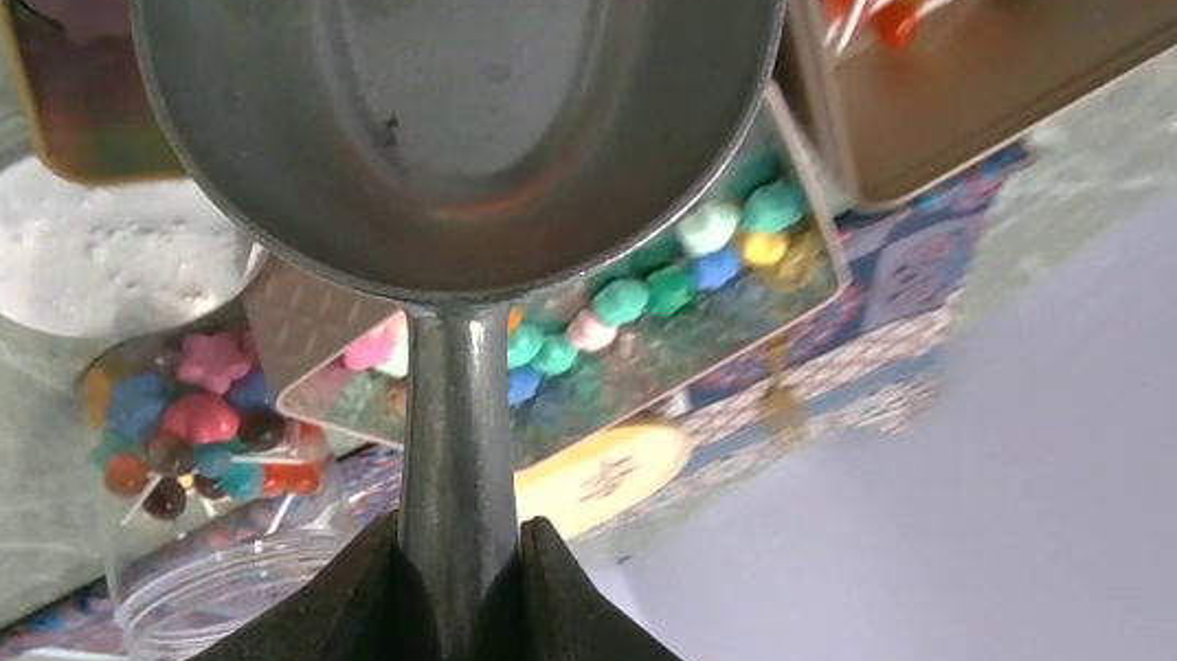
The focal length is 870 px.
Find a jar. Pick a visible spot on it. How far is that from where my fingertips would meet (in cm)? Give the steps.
Where the fingertips would meet: pixel (460, 529), depth ~ 14.9 cm
Jar: pixel (218, 493), depth ~ 29.2 cm
Forward = object depth - fingertip depth = 29.2 - 14.9 = 14.3 cm
Right of the fingertips ~ -8.7 cm
Down from the fingertips ~ 0.5 cm
Straight-line distance = sqrt(forward**2 + right**2 + down**2) = sqrt(14.3**2 + (-8.7)**2 + 0.5**2) = 16.7 cm
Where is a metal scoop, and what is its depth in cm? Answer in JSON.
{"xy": [453, 102], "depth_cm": 12.0}
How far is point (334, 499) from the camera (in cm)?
33.4
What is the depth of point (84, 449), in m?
0.349
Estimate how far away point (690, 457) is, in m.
0.659
